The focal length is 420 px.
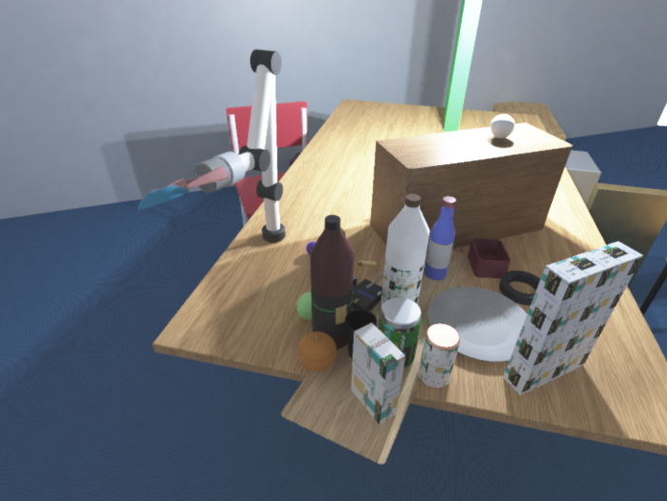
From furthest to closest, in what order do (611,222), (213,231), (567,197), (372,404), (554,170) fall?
(213,231)
(611,222)
(567,197)
(554,170)
(372,404)

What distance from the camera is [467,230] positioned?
1.217 meters

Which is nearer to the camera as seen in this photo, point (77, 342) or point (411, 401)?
point (411, 401)

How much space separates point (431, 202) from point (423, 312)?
11.80 inches

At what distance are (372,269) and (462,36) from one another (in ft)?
4.169

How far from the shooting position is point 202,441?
5.137 ft

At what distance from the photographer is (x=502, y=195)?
1184mm

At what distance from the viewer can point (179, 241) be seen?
8.655ft

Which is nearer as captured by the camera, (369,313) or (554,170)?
(369,313)

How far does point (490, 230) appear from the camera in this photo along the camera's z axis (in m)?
1.250

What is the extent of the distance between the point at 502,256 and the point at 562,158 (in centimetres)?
33.7

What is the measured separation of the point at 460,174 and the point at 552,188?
1.168ft

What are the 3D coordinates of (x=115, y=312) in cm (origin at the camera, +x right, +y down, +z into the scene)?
(-109.8, 31.2, 212.1)

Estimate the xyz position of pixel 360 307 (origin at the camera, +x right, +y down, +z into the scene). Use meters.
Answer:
(0.066, 0.138, 1.001)

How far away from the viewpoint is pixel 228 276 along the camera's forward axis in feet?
3.696

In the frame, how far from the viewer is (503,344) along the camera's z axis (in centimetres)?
92.8

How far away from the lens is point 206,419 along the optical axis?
5.378ft

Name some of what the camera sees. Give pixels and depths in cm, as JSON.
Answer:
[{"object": "bottle", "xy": [332, 281], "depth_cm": 80.6}, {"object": "ball", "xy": [502, 126], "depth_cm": 116.2}, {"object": "can", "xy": [438, 355], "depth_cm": 78.1}, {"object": "box", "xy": [569, 314], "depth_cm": 71.9}]
